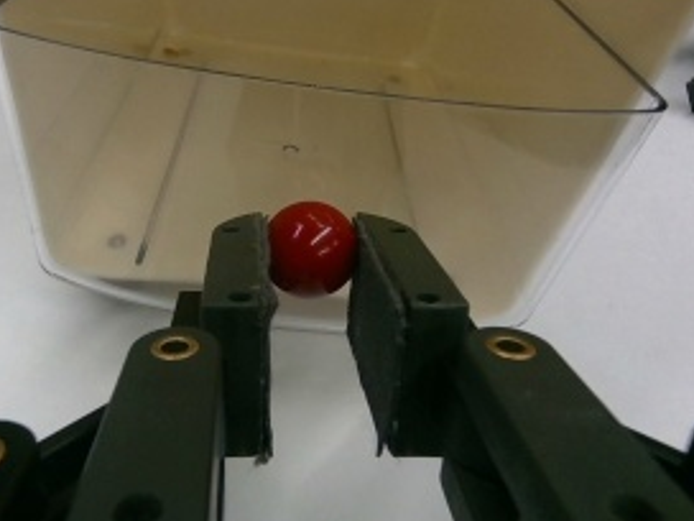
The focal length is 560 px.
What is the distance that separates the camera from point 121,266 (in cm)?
14.8

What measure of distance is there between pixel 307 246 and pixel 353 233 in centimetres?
1.2

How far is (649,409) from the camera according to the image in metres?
0.171

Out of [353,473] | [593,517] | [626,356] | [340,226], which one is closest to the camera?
[593,517]

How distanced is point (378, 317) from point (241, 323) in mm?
26

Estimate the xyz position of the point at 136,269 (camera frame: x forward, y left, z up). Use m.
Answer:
(0.149, 0.059, -0.002)

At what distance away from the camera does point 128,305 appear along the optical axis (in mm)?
157

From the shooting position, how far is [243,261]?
9.0 cm

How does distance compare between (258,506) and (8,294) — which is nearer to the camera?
(258,506)

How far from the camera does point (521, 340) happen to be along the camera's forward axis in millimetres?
81

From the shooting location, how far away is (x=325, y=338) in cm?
16.3

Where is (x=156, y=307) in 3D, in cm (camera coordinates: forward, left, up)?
(15.6, 5.6, -1.4)

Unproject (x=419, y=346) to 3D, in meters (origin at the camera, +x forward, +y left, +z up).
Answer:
(0.083, -0.010, -0.013)

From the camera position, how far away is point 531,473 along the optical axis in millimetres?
59

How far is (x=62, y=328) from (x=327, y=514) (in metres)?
0.087

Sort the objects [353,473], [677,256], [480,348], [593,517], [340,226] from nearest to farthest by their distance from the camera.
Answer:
[593,517] → [480,348] → [340,226] → [353,473] → [677,256]

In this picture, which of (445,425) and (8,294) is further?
(8,294)

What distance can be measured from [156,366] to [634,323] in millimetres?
175

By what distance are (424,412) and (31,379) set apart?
104 mm

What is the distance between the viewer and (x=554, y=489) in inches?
2.16

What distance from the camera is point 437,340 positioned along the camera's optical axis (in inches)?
3.27

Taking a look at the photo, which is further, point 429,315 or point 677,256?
point 677,256
